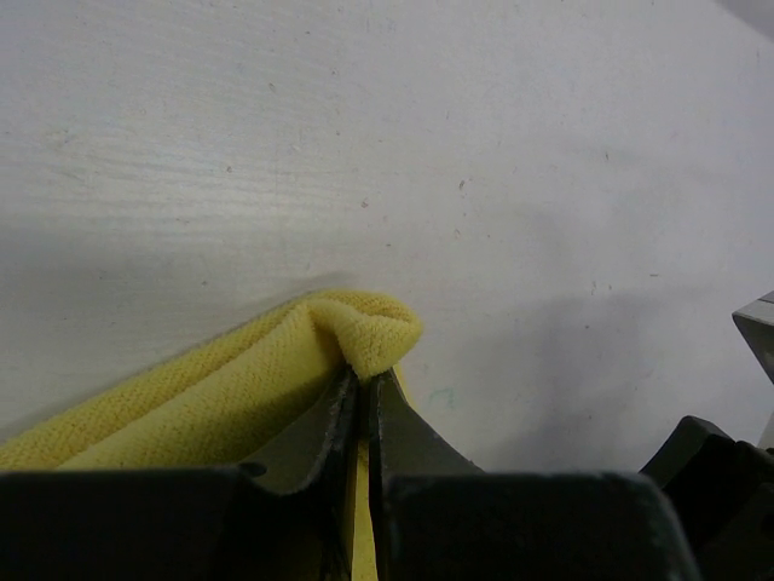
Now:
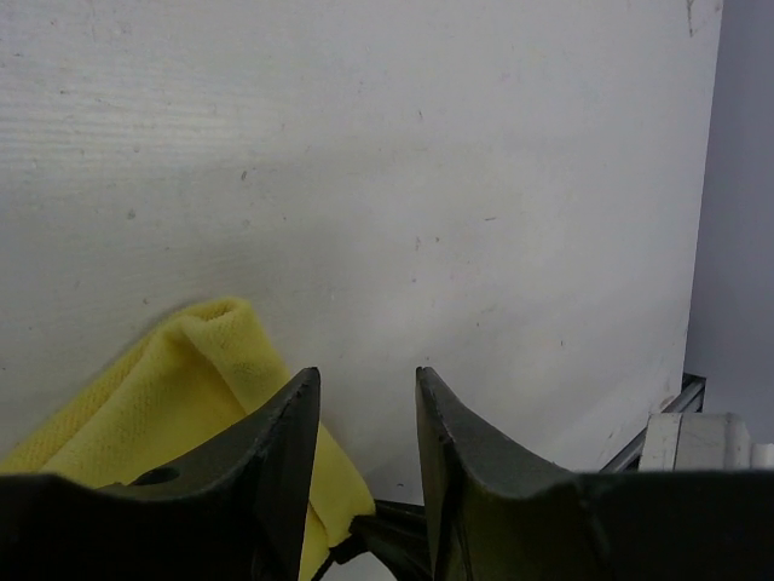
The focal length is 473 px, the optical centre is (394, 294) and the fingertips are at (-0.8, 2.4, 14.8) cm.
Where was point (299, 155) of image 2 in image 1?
[508, 175]
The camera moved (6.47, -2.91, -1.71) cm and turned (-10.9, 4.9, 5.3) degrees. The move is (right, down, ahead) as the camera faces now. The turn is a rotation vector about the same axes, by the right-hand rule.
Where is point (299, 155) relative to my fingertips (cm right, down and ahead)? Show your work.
Match in image 1: (508, 175)
Lens distortion: small
Without the rotation = (508, 175) rotated by (10.9, -4.9, -5.3) degrees = (456, 67)
Disparity in x = 456 - 299 = 157 px
Pixels from centre = 456 - 394 = 62 px
Depth = (focal length · move right - pixels from centre · move ahead) / disparity = (473 · 6.47 - 62 · (-1.71)) / 157 = (3060.31 - (-106.02)) / 157 = 3166.33 / 157 = 20.2 cm
Right of the camera = (x - centre x) · depth / focal length = (299 - 394) · 20.2 / 473 = -4.1 cm
Down from the camera = (y - centre y) · depth / focal length = (155 - 294) · 20.2 / 473 = -5.9 cm
Offset = (right, down, depth) - fingertips = (-4.1, -5.9, 20.2) - (-0.8, 2.4, 14.8) = (-3.3, -8.3, 5.4) cm
Between the fingers? no
